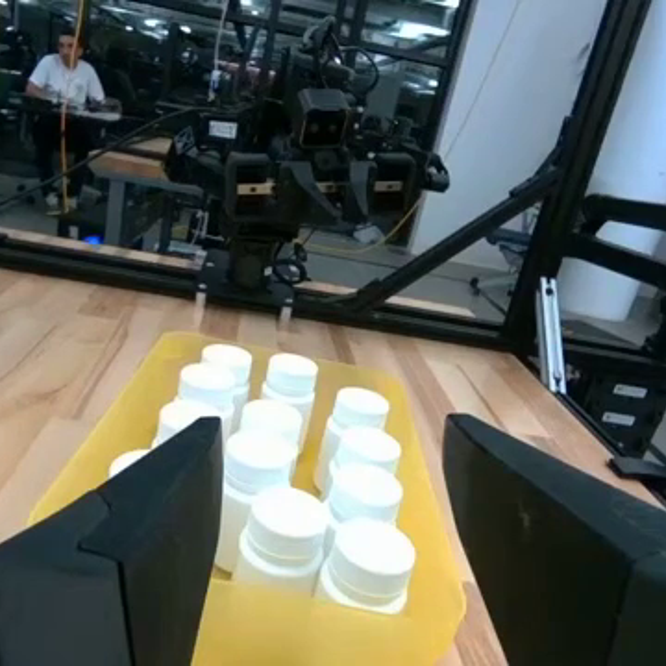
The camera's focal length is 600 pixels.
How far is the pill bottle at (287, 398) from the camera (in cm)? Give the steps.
Real size: about 3.7 cm
Endpoints: (261, 393), (312, 403)
Size in pixels = sqrt((312 - 261)^2 + (403 - 393)^2) = 52 px
Distance = focal length * real size / size in pixels = 600 * 3.7 / 52 = 42.7 cm
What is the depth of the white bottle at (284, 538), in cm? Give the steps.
Real size: about 3.5 cm
Endpoints: (245, 530), (323, 546)
Size in pixels = sqrt((323 - 245)^2 + (546 - 530)^2) = 80 px
Distance = focal length * real size / size in pixels = 600 * 3.5 / 80 = 26.2 cm
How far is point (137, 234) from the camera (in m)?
2.65
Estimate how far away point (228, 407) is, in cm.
38.1
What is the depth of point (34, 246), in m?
0.78
